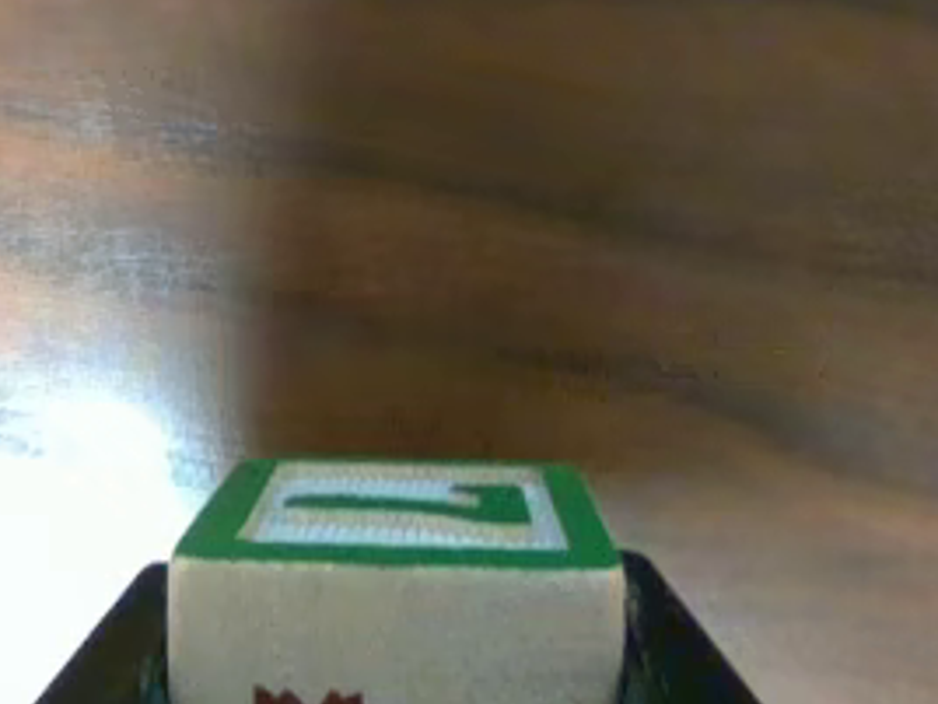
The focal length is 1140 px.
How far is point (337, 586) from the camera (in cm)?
7.6
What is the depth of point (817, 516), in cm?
11.3
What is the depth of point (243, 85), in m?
0.111
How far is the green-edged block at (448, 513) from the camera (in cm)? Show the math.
Actual size ≈ 3.1 cm
Endpoints: (205, 508), (601, 517)
Size in pixels = √((601 - 205)² + (517 - 508)²) = 396 px
Depth = focal length × actual size / size in pixels = 1140 × 3.1 / 396 = 8.9 cm
